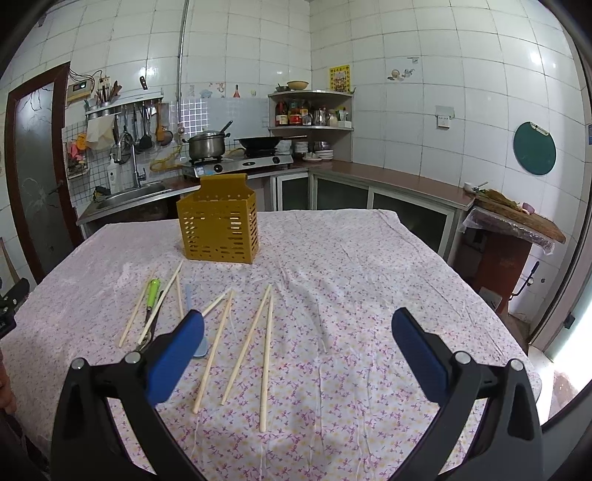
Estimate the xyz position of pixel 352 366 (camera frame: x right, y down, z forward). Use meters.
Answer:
(0.066, 0.147, 0.238)

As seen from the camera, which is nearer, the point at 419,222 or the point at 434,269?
the point at 434,269

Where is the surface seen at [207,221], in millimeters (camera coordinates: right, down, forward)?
(-174, -42, 419)

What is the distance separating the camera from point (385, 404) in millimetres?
187

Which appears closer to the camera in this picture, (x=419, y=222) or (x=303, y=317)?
(x=303, y=317)

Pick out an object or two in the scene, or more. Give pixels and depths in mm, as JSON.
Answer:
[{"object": "gold perforated utensil holder", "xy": [218, 229], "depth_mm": 425}, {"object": "corner shelf", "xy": [311, 111], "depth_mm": 1842}, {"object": "table", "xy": [370, 281], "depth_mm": 391}, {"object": "pale blue spoon", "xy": [189, 298], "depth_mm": 347}]

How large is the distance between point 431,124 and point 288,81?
4.497 feet

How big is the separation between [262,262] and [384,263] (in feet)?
0.818

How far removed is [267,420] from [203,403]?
73mm

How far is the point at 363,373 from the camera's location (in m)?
0.228

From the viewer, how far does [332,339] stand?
278mm

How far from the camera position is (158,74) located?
1085 mm

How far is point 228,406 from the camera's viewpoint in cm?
18.9

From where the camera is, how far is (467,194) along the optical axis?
106.1cm

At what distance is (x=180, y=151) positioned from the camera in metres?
1.456

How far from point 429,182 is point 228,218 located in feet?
4.388

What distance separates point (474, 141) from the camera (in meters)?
1.060

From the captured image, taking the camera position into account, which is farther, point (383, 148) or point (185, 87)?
point (383, 148)
